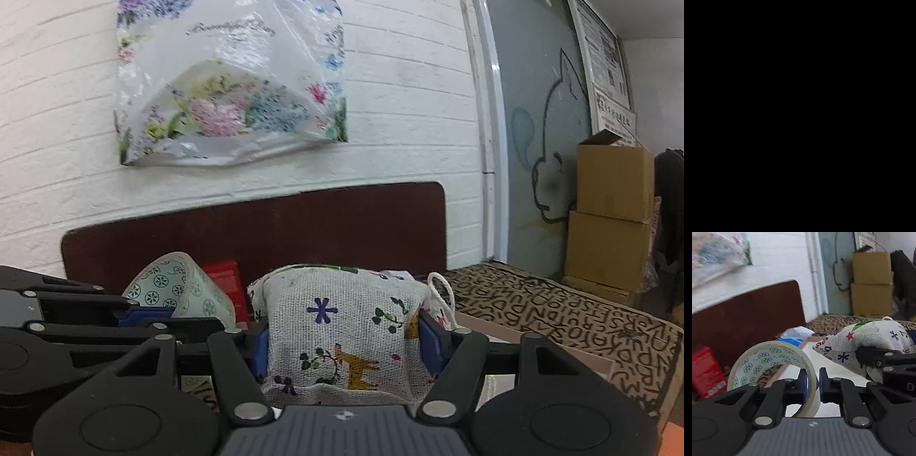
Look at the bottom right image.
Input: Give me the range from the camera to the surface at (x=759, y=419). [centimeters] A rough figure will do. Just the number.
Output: 6
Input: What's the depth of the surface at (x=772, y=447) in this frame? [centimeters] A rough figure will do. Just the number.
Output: 5
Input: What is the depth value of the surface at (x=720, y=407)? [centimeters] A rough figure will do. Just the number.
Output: 7
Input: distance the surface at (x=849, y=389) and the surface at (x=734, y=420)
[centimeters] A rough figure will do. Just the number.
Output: 7
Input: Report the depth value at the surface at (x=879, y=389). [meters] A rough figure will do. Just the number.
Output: 0.08
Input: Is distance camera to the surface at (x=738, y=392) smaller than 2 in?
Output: No
